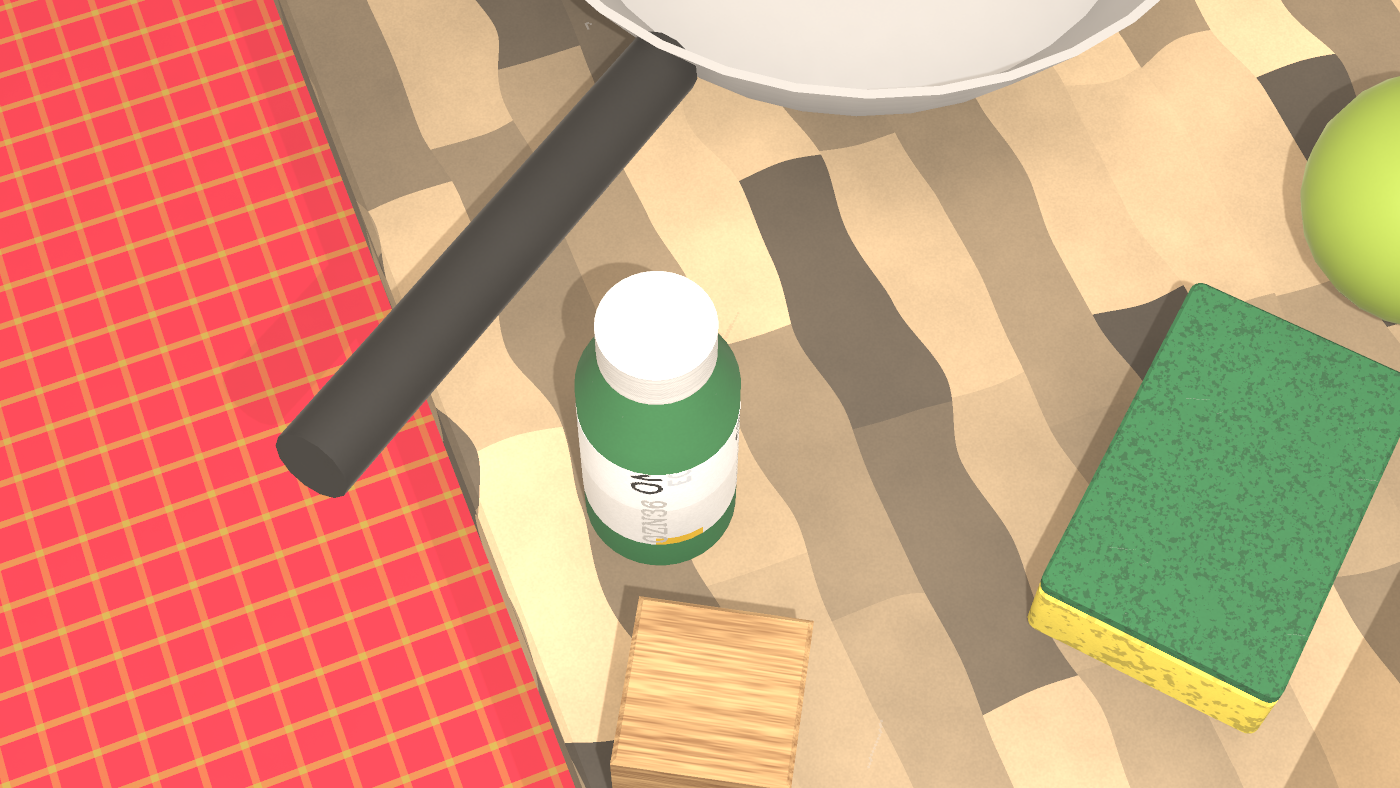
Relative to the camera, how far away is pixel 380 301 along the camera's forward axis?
1.533 meters

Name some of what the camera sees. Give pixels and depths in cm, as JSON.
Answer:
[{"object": "bottle", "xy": [658, 420], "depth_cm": 56.0}]

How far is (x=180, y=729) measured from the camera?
55.04 inches

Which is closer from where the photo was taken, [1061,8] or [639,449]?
[639,449]

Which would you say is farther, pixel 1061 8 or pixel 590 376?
pixel 1061 8

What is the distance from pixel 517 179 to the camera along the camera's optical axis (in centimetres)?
62.2

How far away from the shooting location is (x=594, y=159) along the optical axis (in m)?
0.630

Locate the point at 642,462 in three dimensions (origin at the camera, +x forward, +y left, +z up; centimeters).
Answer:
(57.2, 1.4, -1.7)

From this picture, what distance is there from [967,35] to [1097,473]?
0.543 ft

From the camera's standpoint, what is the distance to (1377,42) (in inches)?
27.98

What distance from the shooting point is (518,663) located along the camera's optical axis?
1418 millimetres

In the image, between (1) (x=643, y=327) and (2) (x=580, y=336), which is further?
(2) (x=580, y=336)

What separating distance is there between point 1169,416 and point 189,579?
0.946 metres

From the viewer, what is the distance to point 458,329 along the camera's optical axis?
0.594 m

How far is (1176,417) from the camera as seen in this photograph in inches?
24.27

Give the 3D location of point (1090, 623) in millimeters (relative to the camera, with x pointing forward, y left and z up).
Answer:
(600, -102, -60)

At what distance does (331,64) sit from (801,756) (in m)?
0.262

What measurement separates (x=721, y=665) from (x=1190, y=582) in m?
0.126
